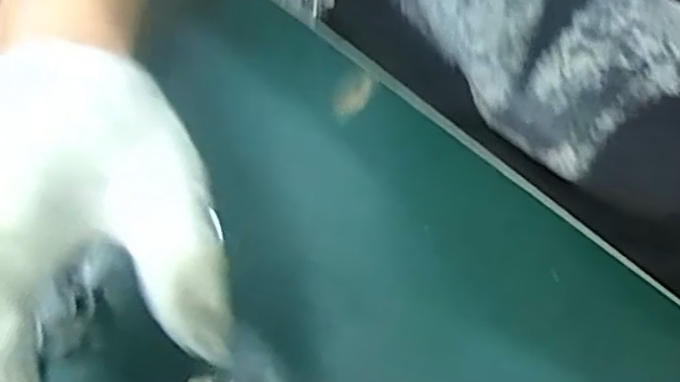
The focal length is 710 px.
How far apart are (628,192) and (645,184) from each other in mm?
10

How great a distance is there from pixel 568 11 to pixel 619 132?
2.60 inches

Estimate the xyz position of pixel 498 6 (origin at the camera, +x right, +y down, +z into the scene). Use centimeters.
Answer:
(6.7, -7.7, 29.6)

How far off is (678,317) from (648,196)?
0.206 feet

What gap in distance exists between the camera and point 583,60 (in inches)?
12.24

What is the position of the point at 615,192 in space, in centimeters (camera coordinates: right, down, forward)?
(13.9, 0.1, 34.3)

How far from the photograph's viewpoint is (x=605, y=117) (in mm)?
328

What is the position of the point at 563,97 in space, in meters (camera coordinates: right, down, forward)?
(0.104, -0.043, 0.321)

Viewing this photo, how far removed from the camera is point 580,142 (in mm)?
328

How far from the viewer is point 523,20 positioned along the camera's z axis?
11.84 inches

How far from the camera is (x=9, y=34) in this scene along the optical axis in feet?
0.977

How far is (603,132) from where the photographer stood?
329 millimetres

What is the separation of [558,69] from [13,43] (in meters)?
0.221

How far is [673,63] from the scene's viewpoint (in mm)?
285

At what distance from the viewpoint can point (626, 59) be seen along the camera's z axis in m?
0.303

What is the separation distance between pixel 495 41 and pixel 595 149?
0.073 metres

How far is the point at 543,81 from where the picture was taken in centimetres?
31.8
